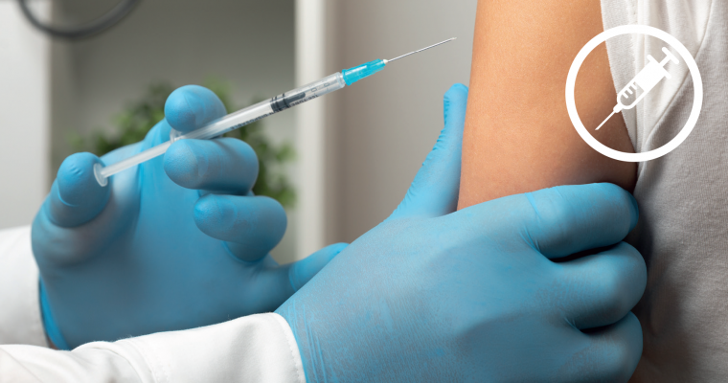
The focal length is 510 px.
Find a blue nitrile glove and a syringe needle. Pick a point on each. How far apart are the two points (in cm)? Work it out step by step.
Blue nitrile glove: at (164, 238), depth ~ 21.5 cm
Syringe needle: at (420, 50), depth ~ 15.7 cm
Offset across the image ~ 11.8 cm
Depth offset = 21.5 - 15.7 = 5.8 cm
Distance = sqrt(offset across the image**2 + depth offset**2) = sqrt(11.8**2 + 5.8**2) = 13.1 cm
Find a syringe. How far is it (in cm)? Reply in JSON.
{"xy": [255, 112], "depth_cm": 18.7}
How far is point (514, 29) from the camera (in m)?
0.14
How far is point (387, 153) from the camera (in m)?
0.30
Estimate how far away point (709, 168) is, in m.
0.13
